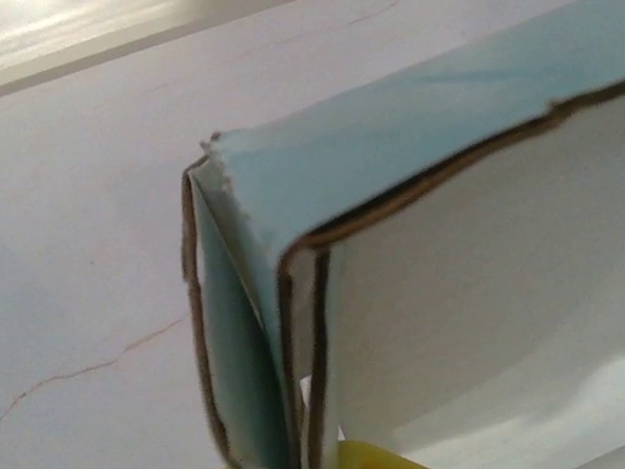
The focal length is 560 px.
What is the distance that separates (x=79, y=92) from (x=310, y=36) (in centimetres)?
17.0

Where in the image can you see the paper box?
(543, 253)

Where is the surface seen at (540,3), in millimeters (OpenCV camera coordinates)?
(138, -139, 339)

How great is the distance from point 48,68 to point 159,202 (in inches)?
9.77

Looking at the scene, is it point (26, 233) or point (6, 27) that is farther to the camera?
point (6, 27)

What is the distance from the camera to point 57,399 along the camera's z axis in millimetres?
212

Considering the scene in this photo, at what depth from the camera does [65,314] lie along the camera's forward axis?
24.4 cm

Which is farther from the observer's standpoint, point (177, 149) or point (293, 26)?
point (293, 26)

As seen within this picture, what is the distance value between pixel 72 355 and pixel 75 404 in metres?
0.025

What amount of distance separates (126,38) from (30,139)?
130mm

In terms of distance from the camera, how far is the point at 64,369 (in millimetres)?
221

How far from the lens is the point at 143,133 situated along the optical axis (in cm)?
34.1

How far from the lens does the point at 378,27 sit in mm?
366

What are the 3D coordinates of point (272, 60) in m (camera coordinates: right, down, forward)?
(-0.026, -0.113, 0.369)

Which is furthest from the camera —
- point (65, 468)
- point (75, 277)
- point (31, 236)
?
point (31, 236)

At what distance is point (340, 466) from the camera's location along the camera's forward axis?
0.258ft

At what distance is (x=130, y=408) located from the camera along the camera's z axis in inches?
7.88

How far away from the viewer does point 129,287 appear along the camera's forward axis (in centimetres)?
24.6
